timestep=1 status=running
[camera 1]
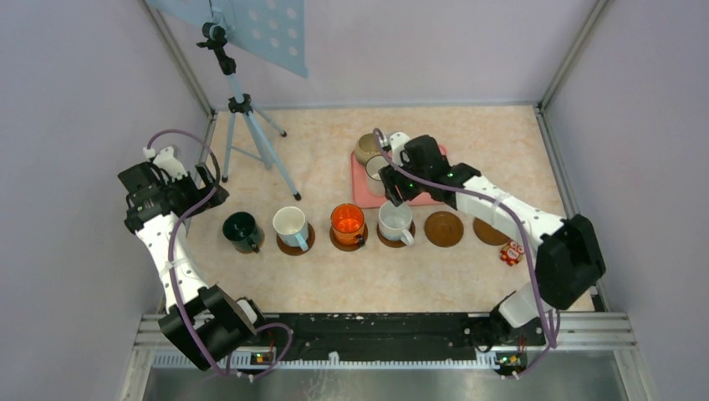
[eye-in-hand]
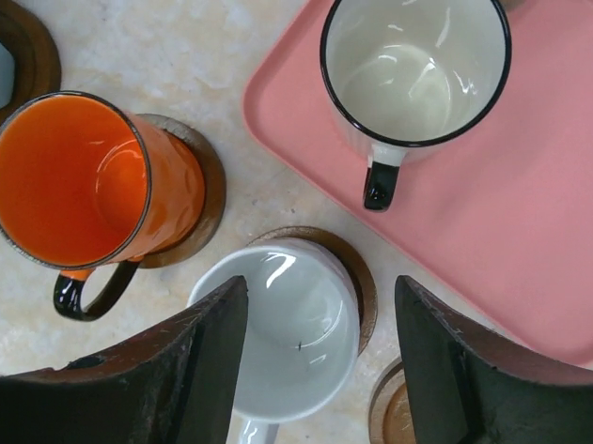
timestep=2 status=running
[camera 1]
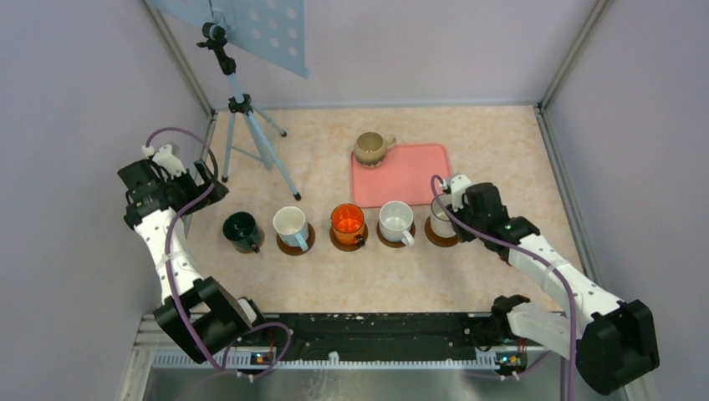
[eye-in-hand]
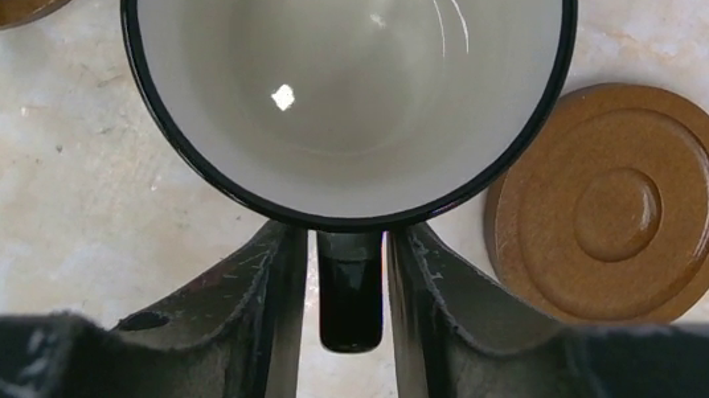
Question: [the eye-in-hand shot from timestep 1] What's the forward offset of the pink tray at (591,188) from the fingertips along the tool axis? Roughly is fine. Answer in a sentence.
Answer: Looking down the gripper's axis, the fingertips are behind the pink tray at (591,188) by 5 inches.

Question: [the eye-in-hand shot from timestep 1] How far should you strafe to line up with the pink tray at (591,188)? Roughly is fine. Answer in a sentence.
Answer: Relative to the jaws, the side-to-side position of the pink tray at (591,188) is 7 inches to the right.

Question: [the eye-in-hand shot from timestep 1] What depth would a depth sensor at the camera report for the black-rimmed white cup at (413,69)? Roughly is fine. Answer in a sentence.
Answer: The image puts the black-rimmed white cup at (413,69) at a depth of 11 inches.

